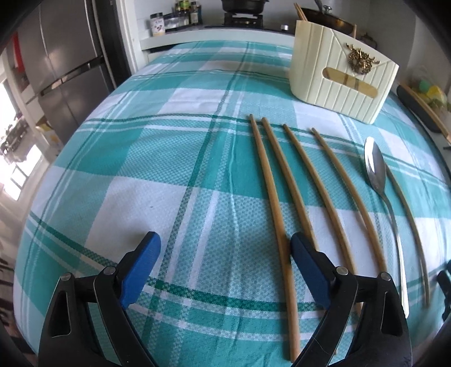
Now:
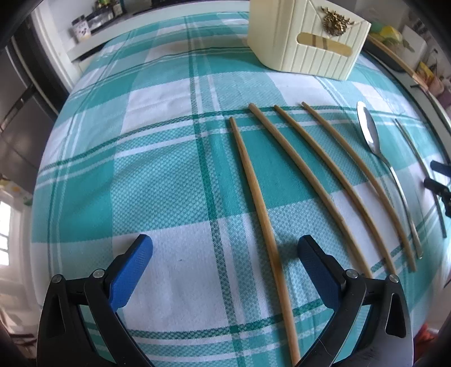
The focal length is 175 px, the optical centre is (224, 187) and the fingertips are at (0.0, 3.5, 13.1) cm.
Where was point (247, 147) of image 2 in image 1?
[244, 147]
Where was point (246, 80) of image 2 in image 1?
[270, 102]
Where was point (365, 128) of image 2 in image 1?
[370, 163]
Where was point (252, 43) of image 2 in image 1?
[290, 75]
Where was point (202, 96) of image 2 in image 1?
[228, 105]
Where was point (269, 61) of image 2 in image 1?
[297, 91]
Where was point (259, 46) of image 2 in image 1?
[293, 77]
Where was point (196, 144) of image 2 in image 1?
[205, 134]
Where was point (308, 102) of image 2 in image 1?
[319, 130]
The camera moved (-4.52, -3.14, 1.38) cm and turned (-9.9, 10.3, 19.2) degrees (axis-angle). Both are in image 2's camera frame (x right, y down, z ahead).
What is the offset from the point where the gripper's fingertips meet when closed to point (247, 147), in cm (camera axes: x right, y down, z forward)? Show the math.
Same point in image 1: (244, 147)
Lens distortion: small
With the camera's turn undone = (244, 147) rotated by (9.9, -10.3, -19.2) degrees = (193, 115)
Shift in x = 193 − 247 = -54 px
Pixels from centre = 193 − 224 = -31 px
Depth = (focal length × move right − pixels from centre × move ahead) ÷ shift = (175 × (-4.52) − (-31) × 1.38) ÷ (-54) = (-791 − (-42.78)) ÷ (-54) = -748.22 ÷ (-54) = 13.9 cm
Right of the camera = (x − centre x) × depth ÷ focal length = (247 − 224) × 13.9 ÷ 175 = 1.8 cm
Down from the camera = (y − centre y) × depth ÷ focal length = (147 − 187) × 13.9 ÷ 175 = -3.2 cm
From the fingertips = (right, down, depth) − fingertips = (1.8, -3.2, 13.9) − (0.0, 3.5, 13.1) = (1.8, -6.7, 0.8) cm
Is that point where the fingertips would close? no
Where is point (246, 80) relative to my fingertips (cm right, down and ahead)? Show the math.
Same point in image 1: (270, 102)
Lens distortion: noticeable, but triangulation still works here
With the camera's turn undone = (270, 102) rotated by (9.9, -10.3, -19.2) degrees = (203, 57)
Shift in x = 203 − 246 = -43 px
Pixels from centre = 203 − 224 = -21 px
Depth = (focal length × move right − pixels from centre × move ahead) ÷ shift = (175 × (-4.52) − (-21) × 1.38) ÷ (-43) = (-791 − (-28.98)) ÷ (-43) = -762.02 ÷ (-43) = 17.7 cm
Right of the camera ≈ 2.7 cm
Down from the camera ≈ -12.5 cm
From the fingertips = (right, down, depth) − fingertips = (2.7, -12.5, 17.7) − (0.0, 3.5, 13.1) = (2.7, -16.0, 4.6) cm
Is that point where the fingertips would close? no
